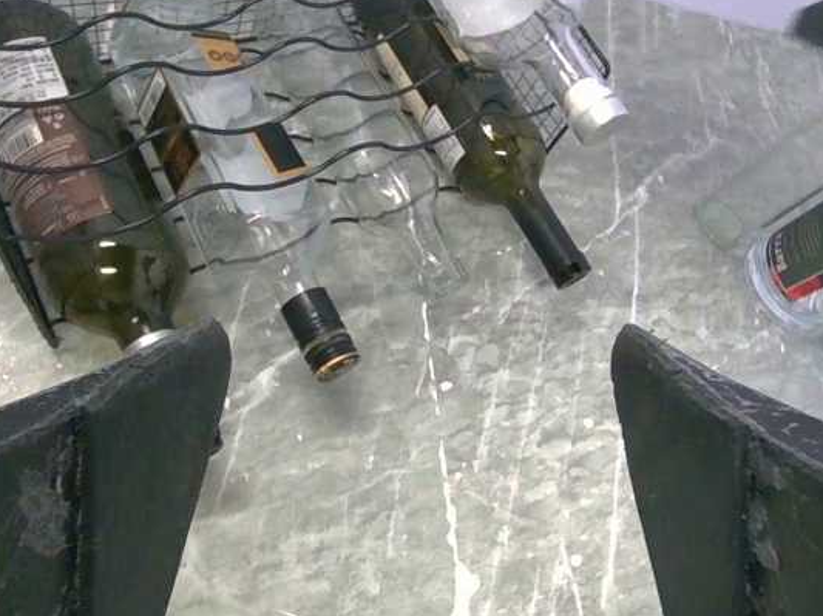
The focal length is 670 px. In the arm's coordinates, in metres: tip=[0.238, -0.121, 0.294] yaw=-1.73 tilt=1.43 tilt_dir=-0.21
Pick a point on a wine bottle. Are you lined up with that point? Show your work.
Wine bottle: at (277, 218)
Going straight down, the gripper lands at: (251, 520)
Error right in the picture ≈ -0.019 m (as if seen from straight overhead; perspective puts the point's pixel right of the landing spot)
Error up in the picture ≈ 0.154 m
Picture right, in the arm's axes = (cos(yaw), sin(yaw)) = (cos(-1.73), sin(-1.73)) = (-0.159, -0.987)
Picture up, in the arm's axes = (-sin(yaw), cos(yaw)) = (0.987, -0.159)
Move = error right × picture right + error up × picture up = -0.019 × (-0.159, -0.987) + 0.154 × (0.987, -0.159) = (0.155, -0.006) m
Goal = tip + move = (0.238, -0.121) + (0.155, -0.006) = (0.393, -0.127) m
Distance to move = √(0.155² + (-0.006)²) = 0.155 m
Lined up (within 0.02 m)? 0.155 ≥ 0.02, so no
